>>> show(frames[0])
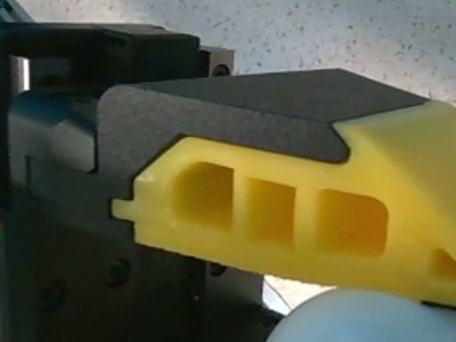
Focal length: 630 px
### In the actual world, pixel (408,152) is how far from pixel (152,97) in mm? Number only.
38

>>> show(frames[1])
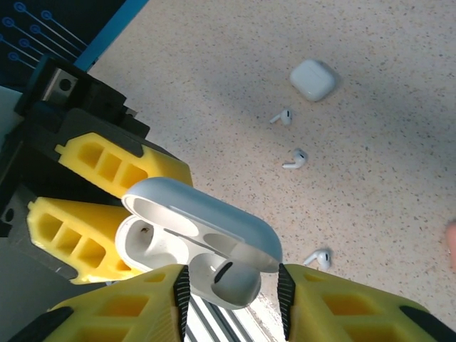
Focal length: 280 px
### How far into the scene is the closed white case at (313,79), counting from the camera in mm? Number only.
376

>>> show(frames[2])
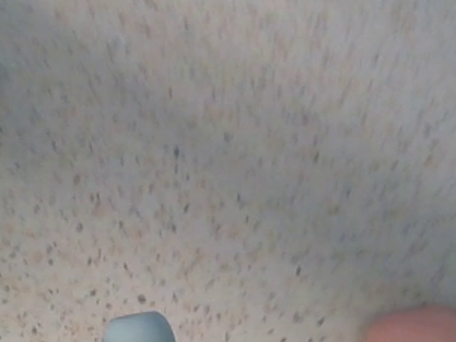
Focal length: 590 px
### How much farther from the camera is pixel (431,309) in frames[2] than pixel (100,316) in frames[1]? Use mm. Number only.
201

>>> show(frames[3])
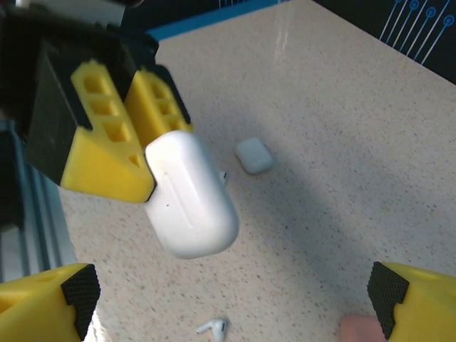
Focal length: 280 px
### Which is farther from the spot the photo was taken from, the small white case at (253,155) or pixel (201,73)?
pixel (201,73)

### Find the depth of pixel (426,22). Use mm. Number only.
526

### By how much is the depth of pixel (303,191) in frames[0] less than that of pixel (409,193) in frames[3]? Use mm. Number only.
300

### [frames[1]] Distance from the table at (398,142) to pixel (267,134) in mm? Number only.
166

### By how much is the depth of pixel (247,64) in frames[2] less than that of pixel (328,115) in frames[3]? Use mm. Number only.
167

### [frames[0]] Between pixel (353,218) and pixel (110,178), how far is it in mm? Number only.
39

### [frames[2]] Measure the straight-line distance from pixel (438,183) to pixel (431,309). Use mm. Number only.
65

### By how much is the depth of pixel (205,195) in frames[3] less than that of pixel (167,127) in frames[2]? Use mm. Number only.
182

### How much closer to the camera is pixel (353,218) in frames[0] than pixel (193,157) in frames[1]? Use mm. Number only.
353

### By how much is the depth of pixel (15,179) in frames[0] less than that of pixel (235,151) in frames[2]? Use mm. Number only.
183

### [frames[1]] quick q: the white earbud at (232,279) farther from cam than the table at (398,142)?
no

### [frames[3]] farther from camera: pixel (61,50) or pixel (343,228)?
pixel (343,228)

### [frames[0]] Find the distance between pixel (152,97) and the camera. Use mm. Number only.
95

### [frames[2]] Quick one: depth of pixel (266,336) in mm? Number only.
269

